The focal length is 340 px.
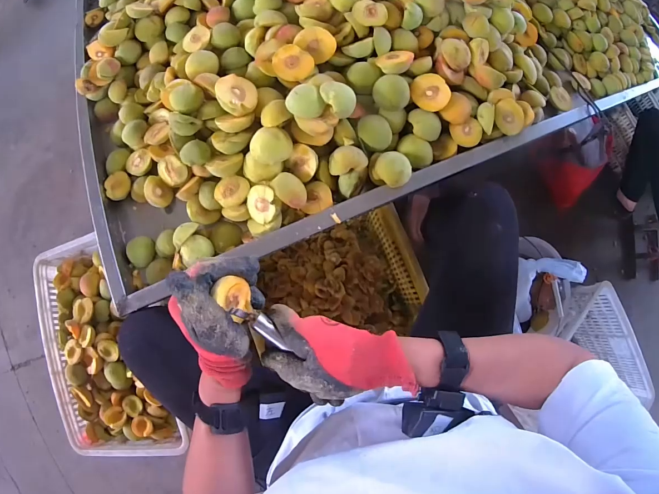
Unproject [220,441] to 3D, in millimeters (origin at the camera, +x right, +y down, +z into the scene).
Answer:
(-107, 204, 302)

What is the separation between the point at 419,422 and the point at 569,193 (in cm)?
107.9

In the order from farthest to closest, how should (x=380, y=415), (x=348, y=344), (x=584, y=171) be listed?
(x=584, y=171) > (x=380, y=415) > (x=348, y=344)

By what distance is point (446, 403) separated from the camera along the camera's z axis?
27.0cm

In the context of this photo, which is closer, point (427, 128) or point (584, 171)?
point (427, 128)

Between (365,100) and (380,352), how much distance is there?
0.395 meters

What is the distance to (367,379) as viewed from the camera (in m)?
0.280

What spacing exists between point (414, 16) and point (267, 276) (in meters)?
0.653

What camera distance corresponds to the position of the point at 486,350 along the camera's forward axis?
29.4 cm

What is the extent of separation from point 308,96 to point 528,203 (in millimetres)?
1016

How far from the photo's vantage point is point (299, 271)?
81.0 cm

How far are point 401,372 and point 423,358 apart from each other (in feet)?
0.075

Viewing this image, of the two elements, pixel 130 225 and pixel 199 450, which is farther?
pixel 130 225

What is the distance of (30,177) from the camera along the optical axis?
915mm

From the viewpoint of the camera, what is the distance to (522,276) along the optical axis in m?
0.607

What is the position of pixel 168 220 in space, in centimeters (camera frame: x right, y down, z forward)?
(-27.4, -4.6, 54.0)

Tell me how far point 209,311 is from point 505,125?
53.9 centimetres

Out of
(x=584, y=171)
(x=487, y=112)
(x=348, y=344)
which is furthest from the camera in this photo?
(x=584, y=171)

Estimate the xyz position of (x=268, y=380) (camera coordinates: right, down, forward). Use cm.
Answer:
(-6.8, 15.8, 37.6)

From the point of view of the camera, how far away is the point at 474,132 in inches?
20.21

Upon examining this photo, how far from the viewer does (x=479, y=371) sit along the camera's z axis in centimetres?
28.0

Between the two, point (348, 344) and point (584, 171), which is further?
point (584, 171)

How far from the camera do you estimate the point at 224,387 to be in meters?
0.306
